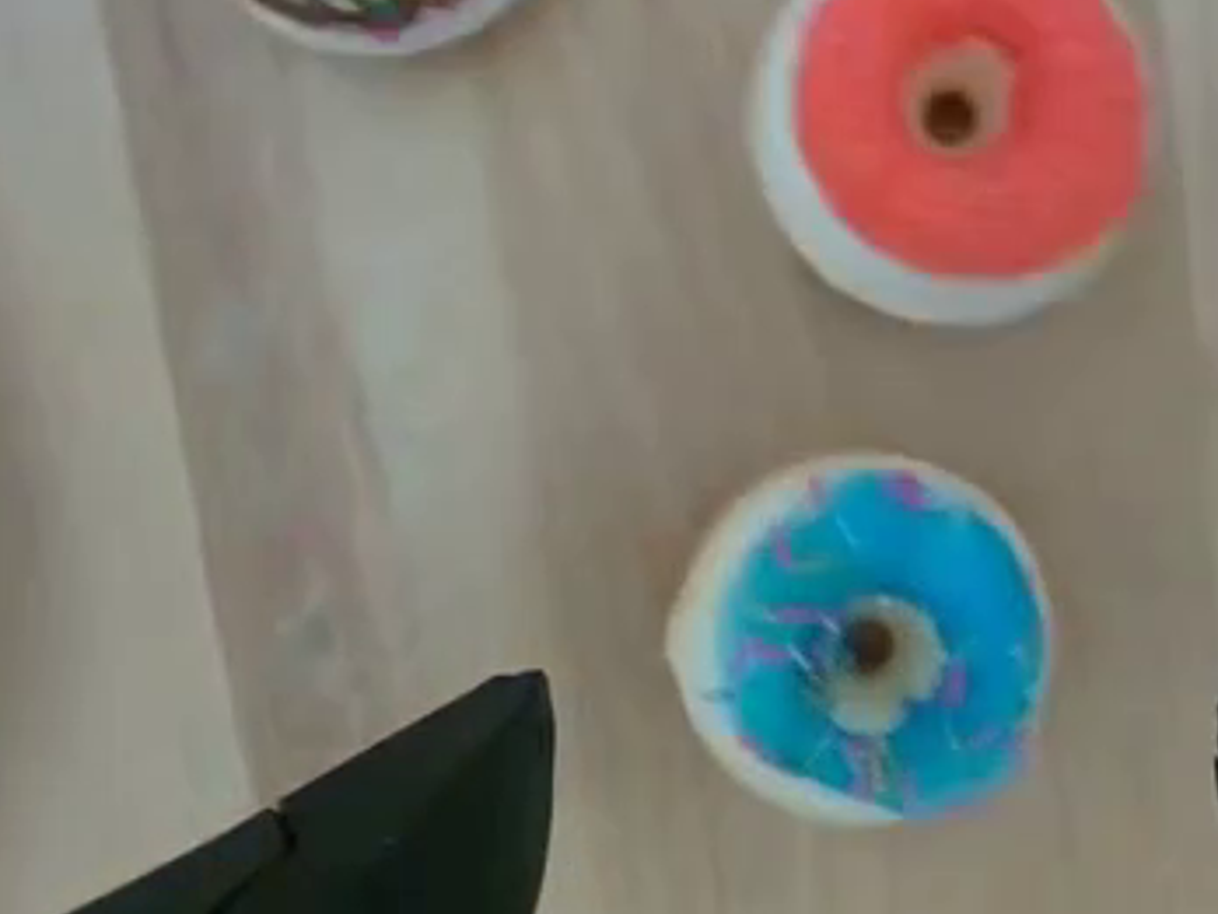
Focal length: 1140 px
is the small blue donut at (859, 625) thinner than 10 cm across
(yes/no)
yes

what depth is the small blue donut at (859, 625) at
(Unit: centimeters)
14.5

